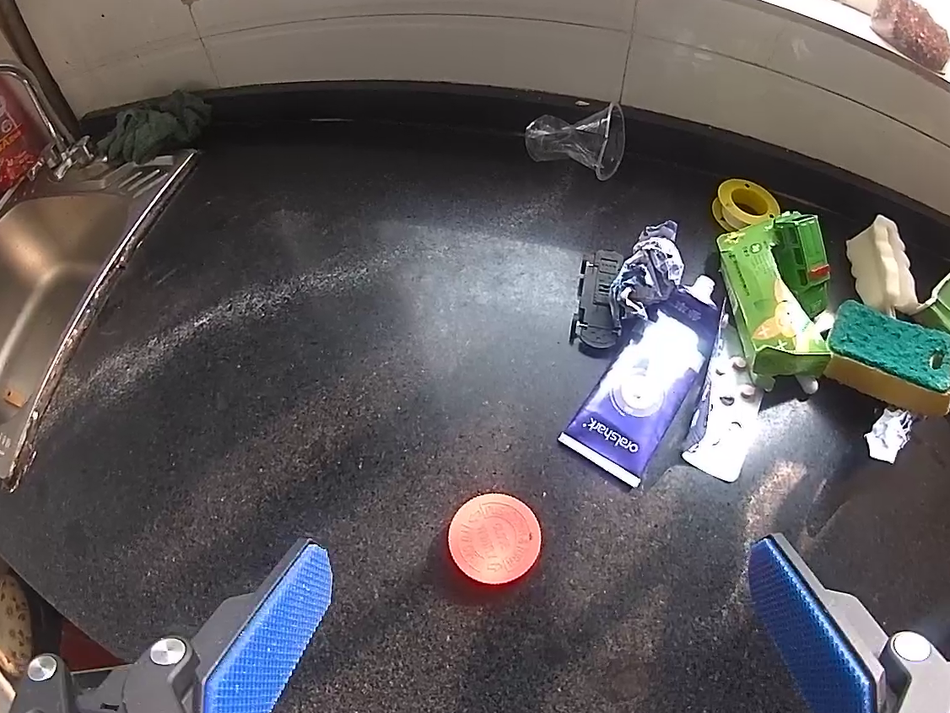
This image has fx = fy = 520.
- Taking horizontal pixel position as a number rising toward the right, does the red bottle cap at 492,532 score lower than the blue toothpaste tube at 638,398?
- Yes
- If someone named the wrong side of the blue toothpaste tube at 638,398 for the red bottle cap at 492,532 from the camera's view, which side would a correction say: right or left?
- Left
